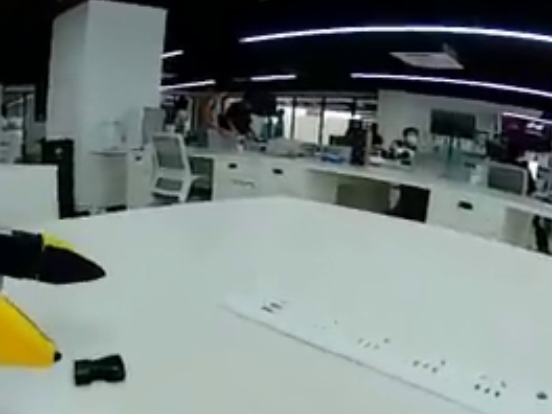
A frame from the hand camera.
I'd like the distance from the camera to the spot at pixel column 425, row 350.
0.27m.
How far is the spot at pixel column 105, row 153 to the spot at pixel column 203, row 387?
4.48m.
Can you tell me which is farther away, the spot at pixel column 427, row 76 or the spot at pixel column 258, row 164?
The spot at pixel column 427, row 76.
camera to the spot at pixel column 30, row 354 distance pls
0.15m.
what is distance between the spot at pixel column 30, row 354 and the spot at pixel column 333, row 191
2.72m.
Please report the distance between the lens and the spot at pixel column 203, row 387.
0.21m.
